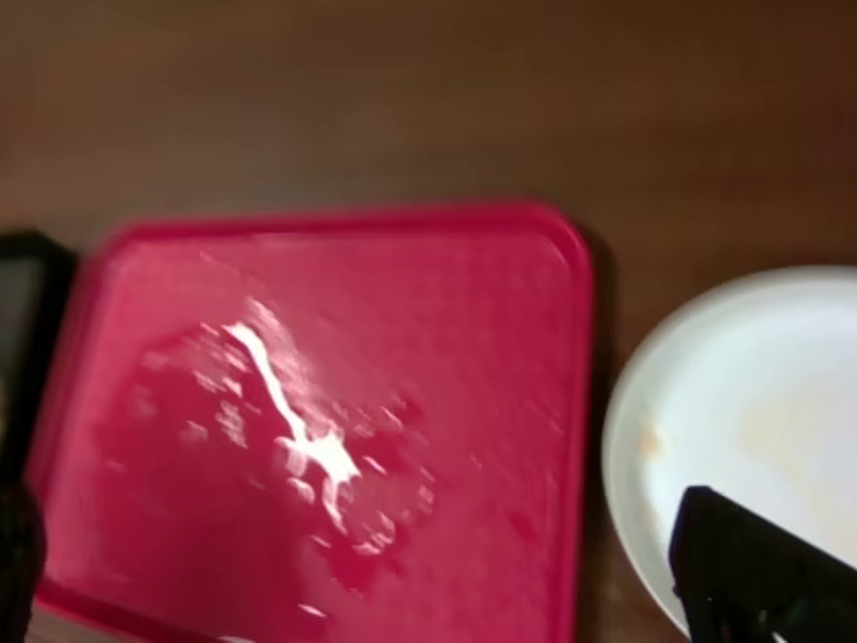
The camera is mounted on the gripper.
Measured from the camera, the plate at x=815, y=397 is 31 cm away.
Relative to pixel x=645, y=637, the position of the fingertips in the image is higher.
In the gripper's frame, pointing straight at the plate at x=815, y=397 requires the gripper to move down.
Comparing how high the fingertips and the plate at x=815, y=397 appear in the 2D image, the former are lower.
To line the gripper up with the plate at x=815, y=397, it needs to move 22 cm right.
